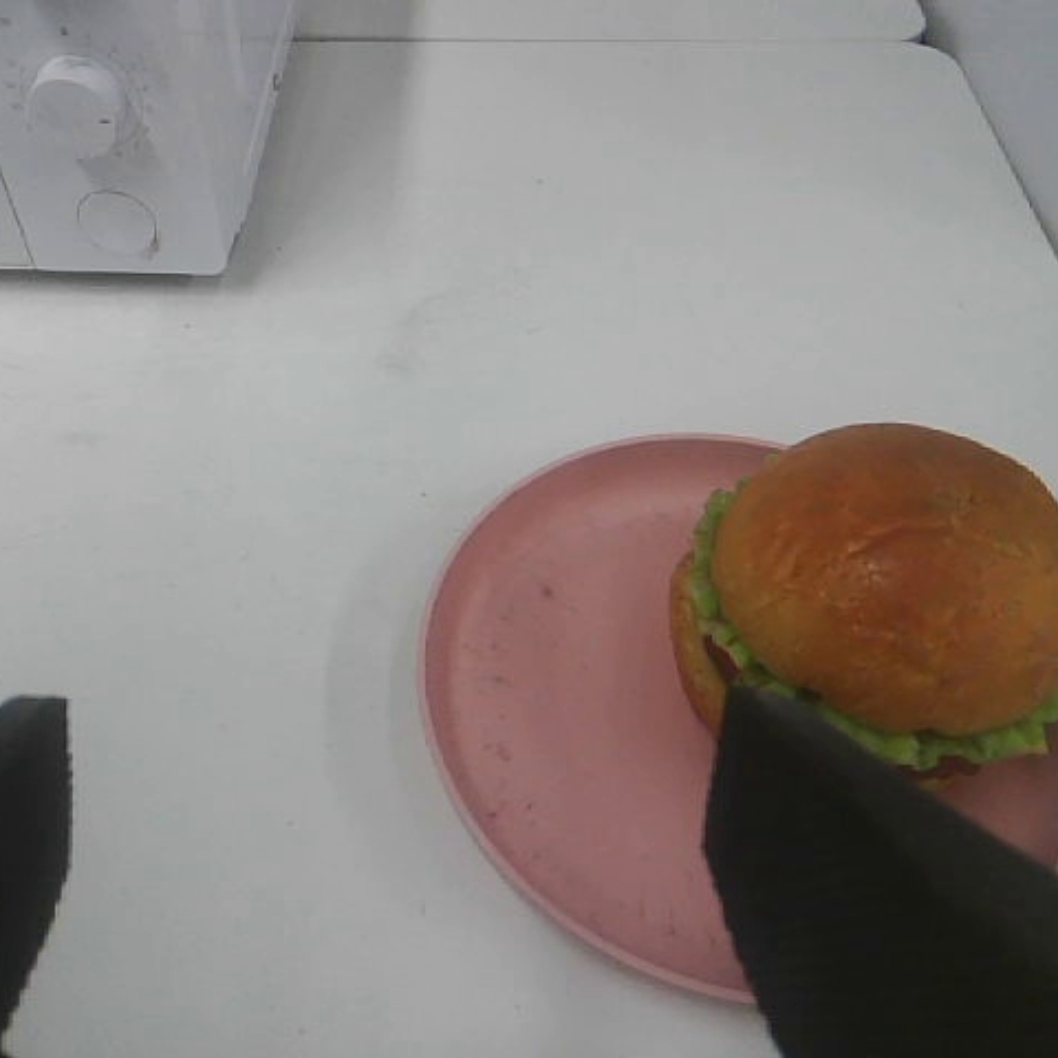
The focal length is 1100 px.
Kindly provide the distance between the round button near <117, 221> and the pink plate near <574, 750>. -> approx. 30.9 centimetres
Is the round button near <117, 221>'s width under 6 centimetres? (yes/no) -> yes
